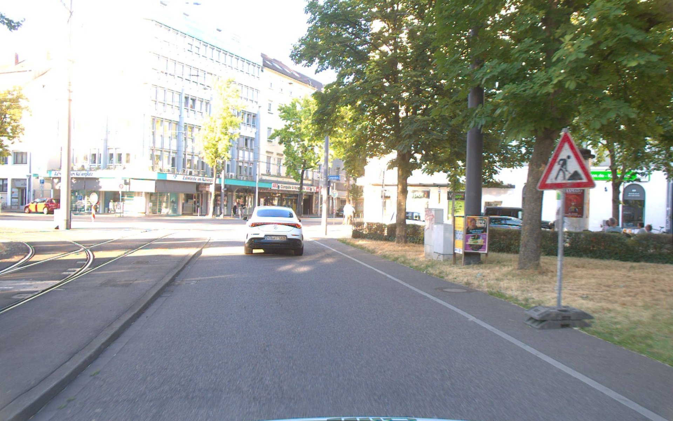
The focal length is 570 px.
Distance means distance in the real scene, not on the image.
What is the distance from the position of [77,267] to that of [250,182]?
54614mm

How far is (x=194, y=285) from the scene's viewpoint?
10.8 m

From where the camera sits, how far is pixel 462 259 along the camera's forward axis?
14.8 meters

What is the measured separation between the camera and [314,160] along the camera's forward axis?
72.2 m

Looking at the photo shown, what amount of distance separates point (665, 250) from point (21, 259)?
55.0 ft

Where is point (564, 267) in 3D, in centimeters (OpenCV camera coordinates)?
(492, 127, 1249)

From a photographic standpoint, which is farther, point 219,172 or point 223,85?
point 219,172

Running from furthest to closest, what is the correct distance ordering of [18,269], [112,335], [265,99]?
[265,99] > [18,269] > [112,335]

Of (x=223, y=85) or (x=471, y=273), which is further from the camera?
(x=223, y=85)

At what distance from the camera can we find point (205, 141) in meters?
58.5

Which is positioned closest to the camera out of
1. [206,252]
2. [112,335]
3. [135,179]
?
[112,335]

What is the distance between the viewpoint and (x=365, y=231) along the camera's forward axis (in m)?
26.8

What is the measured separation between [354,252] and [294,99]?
57945 mm

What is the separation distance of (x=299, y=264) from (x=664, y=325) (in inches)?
361

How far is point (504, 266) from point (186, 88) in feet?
172

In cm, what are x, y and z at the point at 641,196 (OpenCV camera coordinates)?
(1930, -66, 3651)

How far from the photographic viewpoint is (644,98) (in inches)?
493

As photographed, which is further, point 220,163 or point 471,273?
point 220,163

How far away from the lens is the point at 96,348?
5841 millimetres

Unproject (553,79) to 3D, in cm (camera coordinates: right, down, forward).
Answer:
(368, -211, 986)

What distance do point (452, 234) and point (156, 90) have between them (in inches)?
1864

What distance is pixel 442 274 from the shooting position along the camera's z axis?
1279cm

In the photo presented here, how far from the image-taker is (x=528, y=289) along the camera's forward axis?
10.1 m
